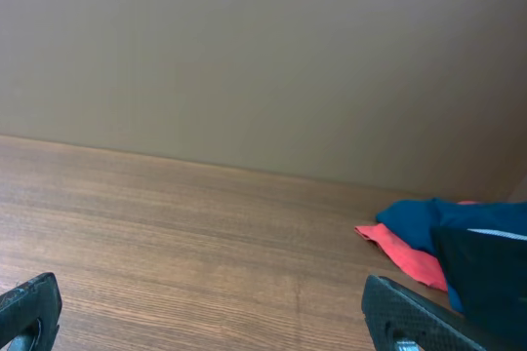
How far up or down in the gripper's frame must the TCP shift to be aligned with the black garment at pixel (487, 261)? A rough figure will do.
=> Down by 16 centimetres
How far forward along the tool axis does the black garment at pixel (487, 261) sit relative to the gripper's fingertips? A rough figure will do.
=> 21 centimetres
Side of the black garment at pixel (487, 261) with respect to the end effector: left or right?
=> Right
